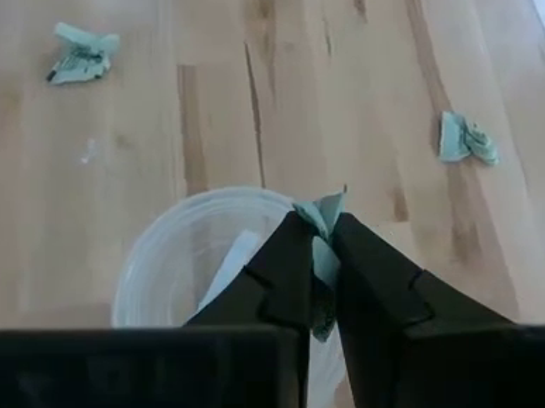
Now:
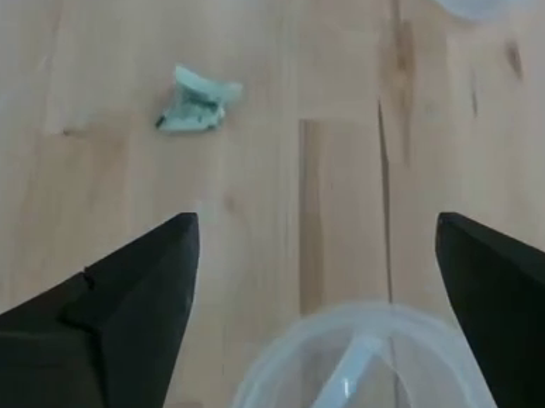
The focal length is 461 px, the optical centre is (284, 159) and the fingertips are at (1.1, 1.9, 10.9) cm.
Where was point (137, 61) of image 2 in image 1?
[24, 25]
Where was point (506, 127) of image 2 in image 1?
[355, 59]
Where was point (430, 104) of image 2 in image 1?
[290, 45]
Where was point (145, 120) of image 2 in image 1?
[37, 75]
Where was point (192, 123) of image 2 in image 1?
[80, 74]
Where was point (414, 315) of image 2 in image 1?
[283, 199]
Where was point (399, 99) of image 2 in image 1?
[263, 42]
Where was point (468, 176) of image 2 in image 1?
[325, 101]
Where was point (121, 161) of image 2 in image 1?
[17, 112]
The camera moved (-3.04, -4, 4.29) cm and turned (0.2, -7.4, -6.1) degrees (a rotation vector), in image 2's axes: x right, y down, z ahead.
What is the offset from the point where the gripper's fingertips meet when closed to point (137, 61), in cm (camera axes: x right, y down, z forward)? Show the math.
In image 1: (24, 25)
Lens distortion: small
With the camera's turn undone = (24, 25) rotated by (-0.2, 7.4, 6.1) degrees = (112, 12)
Parallax in y = 12 - 61 = -49 px
Pixels from centre = 12 - 159 = -147 px
Depth = (focal length * move down - pixels from centre * move ahead) / parallax = (461 * (-4) - (-147) * 4.29) / (-49) = (-1844 - (-630.63)) / (-49) = -1213.37 / (-49) = 24.8 cm
Right of the camera = (x - centre x) * depth / focal length = (137 - 284) * 24.8 / 461 = -7.9 cm
Down from the camera = (y - centre y) * depth / focal length = (61 - 159) * 24.8 / 461 = -5.3 cm
From the fingertips = (right, down, depth) - fingertips = (-7.9, -5.3, 24.8) - (1.1, 1.9, 10.9) = (-9.0, -7.2, 13.9) cm
Between the fingers? no
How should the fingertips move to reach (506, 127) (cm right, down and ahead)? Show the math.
In image 1: (355, 59)
Lens distortion: small
With the camera's turn undone = (355, 59) rotated by (-0.2, 7.4, 6.1) degrees = (428, 69)
Parallax in x = 428 - 506 = -78 px
Pixels from centre = 428 - 284 = 144 px
Depth = (focal length * move right - pixels from centre * move ahead) / parallax = (461 * (-3.04) - 144 * 4.29) / (-78) = (-1401.44 - 617.76) / (-78) = -2019.2 / (-78) = 25.9 cm
Right of the camera = (x - centre x) * depth / focal length = (506 - 284) * 25.9 / 461 = 12.5 cm
Down from the camera = (y - centre y) * depth / focal length = (127 - 159) * 25.9 / 461 = -1.8 cm
From the fingertips = (right, down, depth) - fingertips = (12.5, -1.8, 25.9) - (1.1, 1.9, 10.9) = (11.4, -3.7, 15.0) cm
Between the fingers? no
